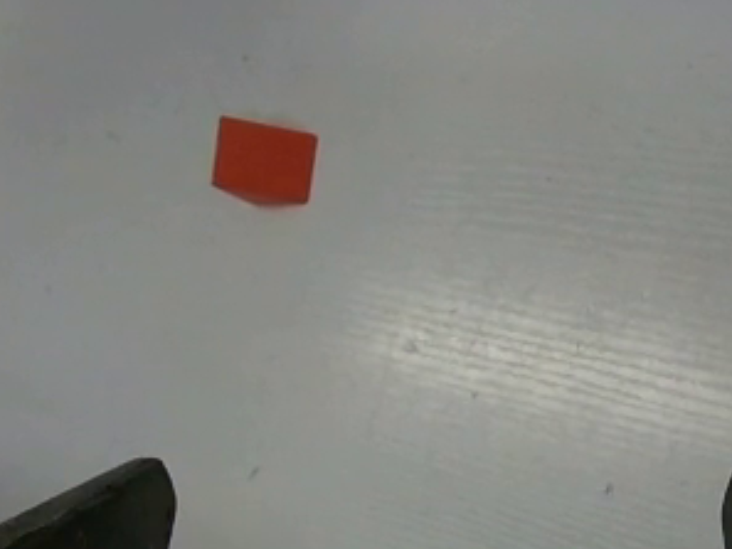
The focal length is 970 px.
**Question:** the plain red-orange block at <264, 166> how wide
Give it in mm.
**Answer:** about 33 millimetres

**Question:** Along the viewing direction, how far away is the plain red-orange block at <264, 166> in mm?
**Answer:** about 398 millimetres

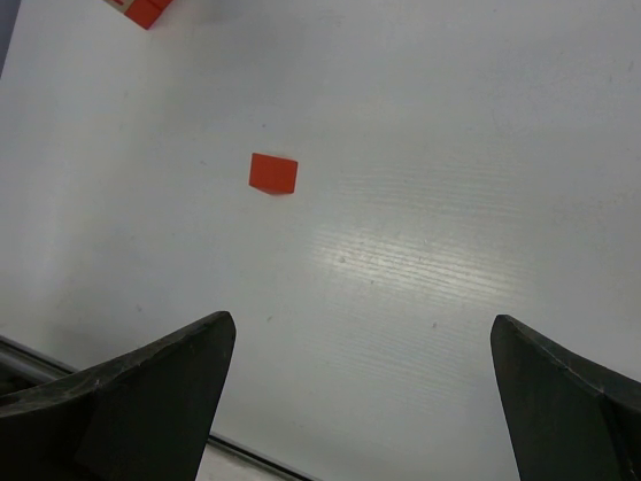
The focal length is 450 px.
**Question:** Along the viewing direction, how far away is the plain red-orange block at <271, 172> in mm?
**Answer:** about 385 millimetres

